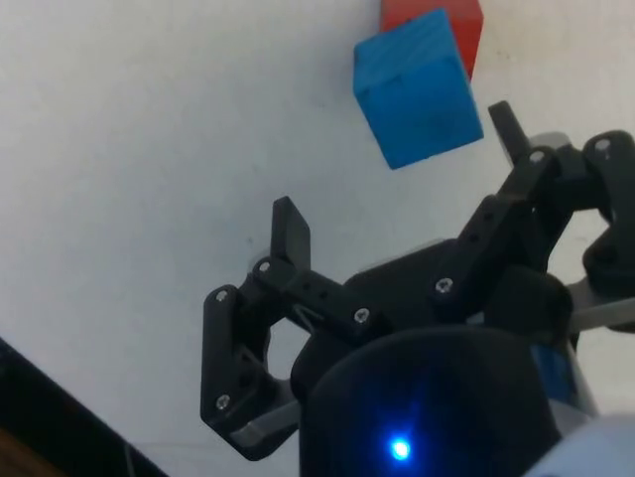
Query: Going by depth from the camera, is the blue cube seen at (x=419, y=86) the nearer one relative to the surface at (x=218, y=49)?
A: Yes
B: No
Result: A
Query: Is the surface at (x=116, y=410) in front of the red cube seen at (x=464, y=29), as seen from the camera?
A: Yes
B: No
Result: B
Query: Tell me the distance from the viewpoint to the surface at (x=572, y=62).
A: 74.2 cm
B: 18.2 cm
C: 36.7 cm
Result: C
Query: For this image, determine the depth of the surface at (x=527, y=111).
A: 39.2 cm
B: 20.5 cm
Result: A
Query: More than 20 cm between the camera and the surface at (x=134, y=304)?
A: No
B: Yes
Result: B
Query: Give me the depth of the surface at (x=578, y=95).
A: 115.5 cm
B: 38.3 cm
C: 66.5 cm
Result: B
